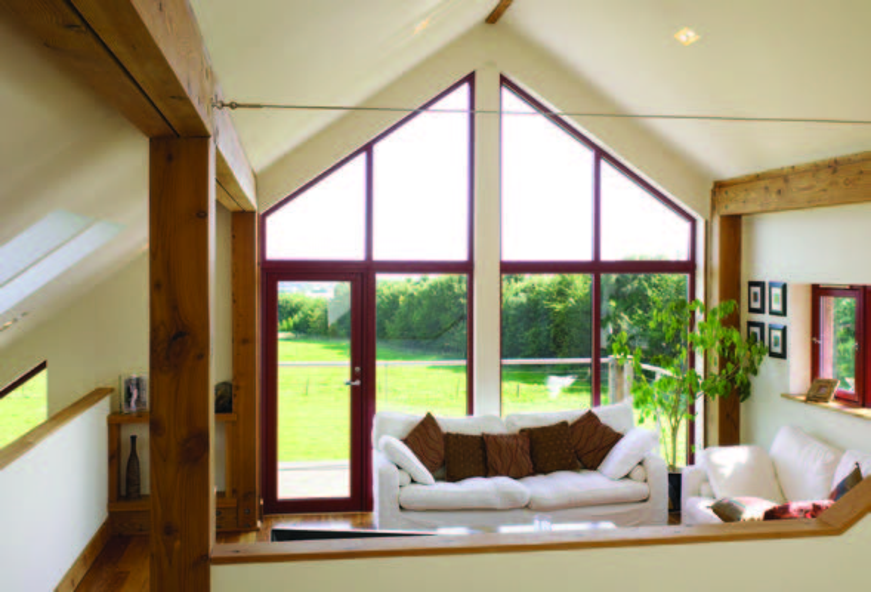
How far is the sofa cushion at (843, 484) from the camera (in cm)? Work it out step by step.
Opposite edges: (860, 466), (830, 500)
Physical size ≈ 25.2 cm
Apparent size = √((860 − 830)² + (500 − 466)²) = 45 px
Focal length ≈ 820 px
Depth = focal length × physical size ÷ apparent size = 820 × 25.2 ÷ 45 = 459.2 cm
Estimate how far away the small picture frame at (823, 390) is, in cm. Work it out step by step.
Opposite edges: (805, 400), (837, 380)
Physical size ≈ 26.6 cm
Apparent size = √((837 − 805)² + (400 − 380)²) = 38 px
Depth = focal length × physical size ÷ apparent size = 820 × 26.6 ÷ 38 = 574.0 cm
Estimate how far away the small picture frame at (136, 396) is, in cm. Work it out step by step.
Opposite edges: (134, 374), (134, 412)
Physical size ≈ 27.9 cm
Apparent size = 412 − 374 = 38 px
Depth = focal length × physical size ÷ apparent size = 820 × 27.9 ÷ 38 = 602.1 cm
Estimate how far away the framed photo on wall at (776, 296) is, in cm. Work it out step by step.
Opposite edges: (777, 281), (777, 315)
Physical size ≈ 25.5 cm
Apparent size = 315 − 281 = 34 px
Depth = focal length × physical size ÷ apparent size = 820 × 25.5 ÷ 34 = 615.0 cm
